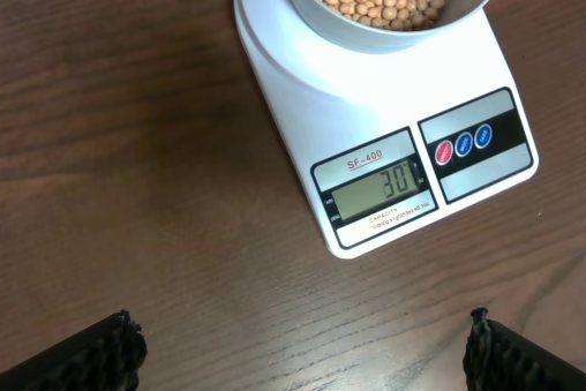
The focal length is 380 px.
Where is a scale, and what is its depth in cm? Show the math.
Location: (384, 127)
Endpoints: (280, 134), (498, 44)
Size in the image = √((498 - 280)² + (134 - 44)²) = 236 px
True size ≈ 15.2 cm
Depth = focal length × true size / size in the image = 380 × 15.2 / 236 = 24.5 cm
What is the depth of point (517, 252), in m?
0.255
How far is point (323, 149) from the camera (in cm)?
22.2
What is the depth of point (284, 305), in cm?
23.6
